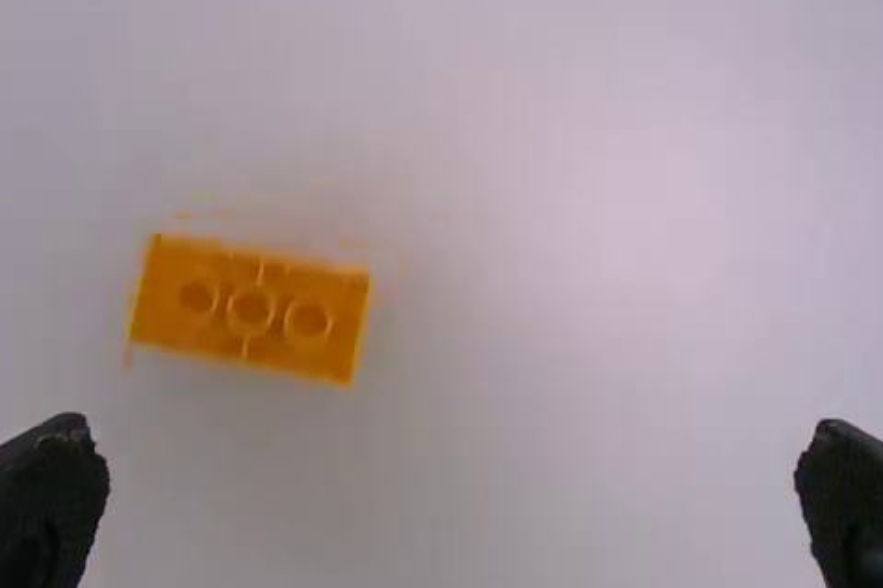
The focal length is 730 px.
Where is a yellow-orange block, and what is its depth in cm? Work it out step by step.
Position in the image: (212, 301)
Edges: (140, 285), (362, 330)
Size in the image = √((362 − 140)² + (330 − 285)²) = 227 px
Actual size ≈ 6.2 cm
Distance = focal length × actual size ÷ size in the image = 730 × 6.2 ÷ 227 = 19.9 cm
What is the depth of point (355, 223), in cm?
22.0
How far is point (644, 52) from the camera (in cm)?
22.0
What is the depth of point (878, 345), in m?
0.217
